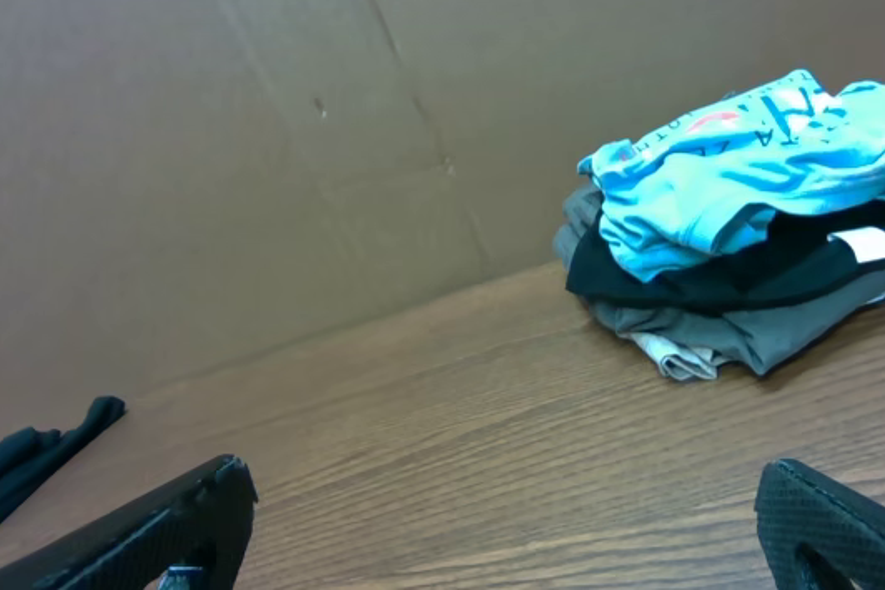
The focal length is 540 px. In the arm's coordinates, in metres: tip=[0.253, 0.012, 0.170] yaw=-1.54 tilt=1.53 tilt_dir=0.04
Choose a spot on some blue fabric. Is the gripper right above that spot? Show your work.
Blue fabric: at (796, 150)
Spot straight below the gripper: below the picture
Gap right in the picture ≈ 0.176 m
Gap up in the picture ≈ 0.285 m
Picture right, in the arm's axes = (cos(yaw), sin(yaw)) = (cos(-1.54), sin(-1.54)) = (0.031, -1.000)
Picture up, in the arm's axes = (-sin(yaw), cos(yaw)) = (1.000, 0.031)
Move = gap right × picture right + gap up × picture up = 0.176 × (0.031, -1.000) + 0.285 × (1.000, 0.031) = (0.290, -0.167) m
Target = tip + move = (0.253, 0.012) + (0.290, -0.167) = (0.543, -0.155) m
Distance to move = √(0.290² + (-0.167)²) = 0.335 m
Lined up (within 0.02 m)? 0.335 ≥ 0.02, so no
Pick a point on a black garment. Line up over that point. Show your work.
Black garment: at (796, 266)
Spot straight below the gripper: below the picture
Gap right in the picture ≈ 0.152 m
Gap up in the picture ≈ 0.247 m
Picture right, in the arm's axes = (cos(yaw), sin(yaw)) = (cos(-1.54), sin(-1.54)) = (0.031, -1.000)
Picture up, in the arm's axes = (-sin(yaw), cos(yaw)) = (1.000, 0.031)
Move = gap right × picture right + gap up × picture up = 0.152 × (0.031, -1.000) + 0.247 × (1.000, 0.031) = (0.252, -0.144) m
Target = tip + move = (0.253, 0.012) + (0.252, -0.144) = (0.505, -0.132) m
Distance to move = √(0.252² + (-0.144)²) = 0.290 m
Lined up to begin with (within 0.02 m)? 0.290 ≥ 0.02, so no
